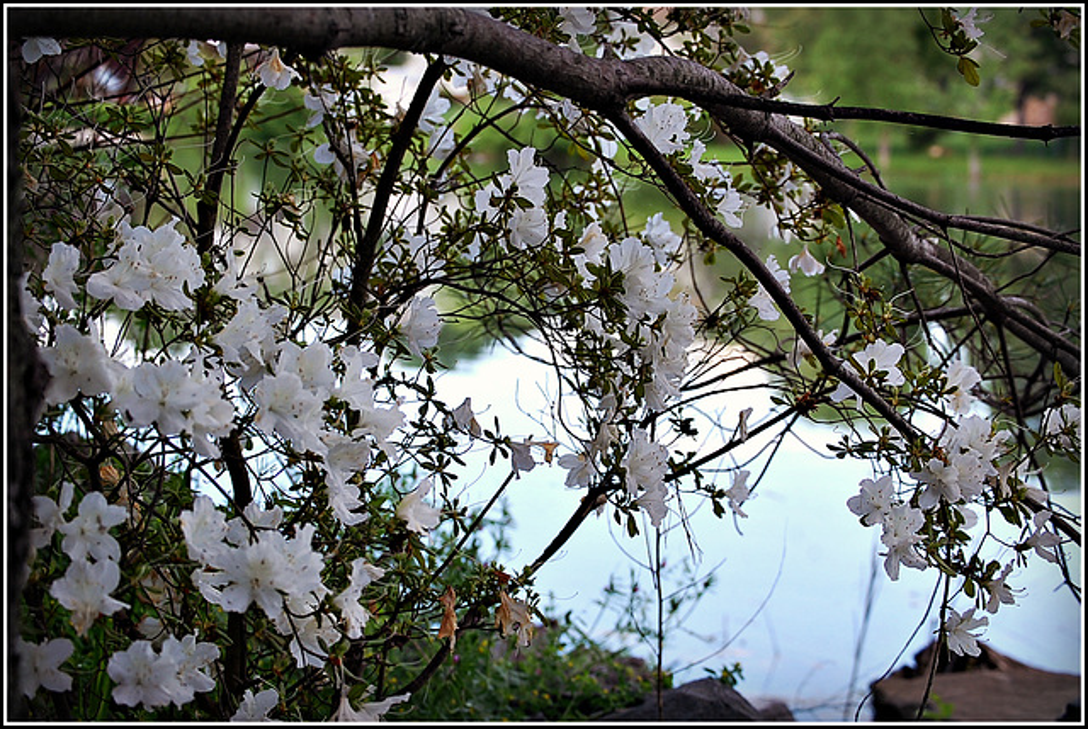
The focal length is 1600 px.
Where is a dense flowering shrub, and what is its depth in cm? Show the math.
Position in the image: (349, 323)
Edges: (51, 374), (1063, 383)
Size in pixels = √((1063 − 51)² + (383 − 374)²) = 1012 px
Real size ≈ 134.1 cm
Depth = focal length × real size / size in pixels = 1600 × 134.1 / 1012 = 212.0 cm
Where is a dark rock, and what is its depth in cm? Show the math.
Position in the image: (978, 690)
Edges: (872, 687), (1080, 692)
Size in pixels = √((1080 − 872)² + (692 − 687)²) = 208 px
Real size ≈ 50.8 cm
Depth = focal length × real size / size in pixels = 1600 × 50.8 / 208 = 390.8 cm
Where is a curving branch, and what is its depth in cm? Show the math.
Position in the image: (595, 92)
Edges: (9, 16), (1071, 245)
Size in pixels = √((1071 − 9)² + (245 − 16)²) = 1086 px
Real size ≈ 128.6 cm
Depth = focal length × real size / size in pixels = 1600 × 128.6 / 1086 = 189.5 cm
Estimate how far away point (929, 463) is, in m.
2.011
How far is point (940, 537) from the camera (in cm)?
202.4
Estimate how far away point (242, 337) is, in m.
1.821
